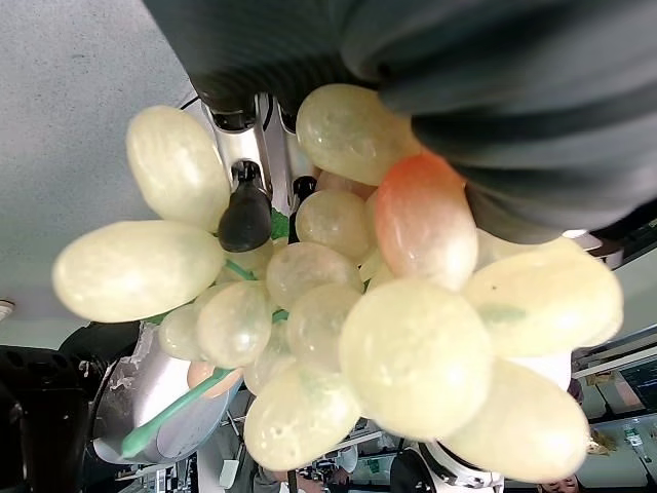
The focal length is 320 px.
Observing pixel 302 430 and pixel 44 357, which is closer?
pixel 302 430

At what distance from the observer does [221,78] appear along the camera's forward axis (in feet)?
0.242

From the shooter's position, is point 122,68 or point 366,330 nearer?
point 366,330

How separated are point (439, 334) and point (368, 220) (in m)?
0.041

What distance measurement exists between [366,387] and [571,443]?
47 mm

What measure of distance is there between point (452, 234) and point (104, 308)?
88 millimetres

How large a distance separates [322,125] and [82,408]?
8.37 inches

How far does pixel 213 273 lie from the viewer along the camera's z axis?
102 millimetres

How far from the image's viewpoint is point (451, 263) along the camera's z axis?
0.243 ft

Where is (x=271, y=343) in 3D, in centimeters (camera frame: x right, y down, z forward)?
(-2.0, 2.4, 10.0)

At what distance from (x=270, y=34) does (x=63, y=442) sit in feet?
0.704

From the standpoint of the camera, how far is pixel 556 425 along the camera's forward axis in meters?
0.072

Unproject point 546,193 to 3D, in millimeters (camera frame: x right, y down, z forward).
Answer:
(37, -13, 56)

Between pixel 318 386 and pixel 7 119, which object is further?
pixel 7 119

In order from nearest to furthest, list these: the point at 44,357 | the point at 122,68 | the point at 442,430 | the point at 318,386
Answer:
the point at 442,430, the point at 318,386, the point at 44,357, the point at 122,68

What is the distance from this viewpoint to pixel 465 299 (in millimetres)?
79

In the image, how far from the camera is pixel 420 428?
2.56 inches

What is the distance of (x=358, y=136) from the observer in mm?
82

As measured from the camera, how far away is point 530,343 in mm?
78

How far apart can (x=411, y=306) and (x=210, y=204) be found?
6.8 cm

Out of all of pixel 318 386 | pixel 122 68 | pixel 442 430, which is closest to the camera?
pixel 442 430

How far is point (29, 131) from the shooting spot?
72.5 cm

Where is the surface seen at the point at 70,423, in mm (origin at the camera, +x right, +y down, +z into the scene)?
(-143, 85, 176)
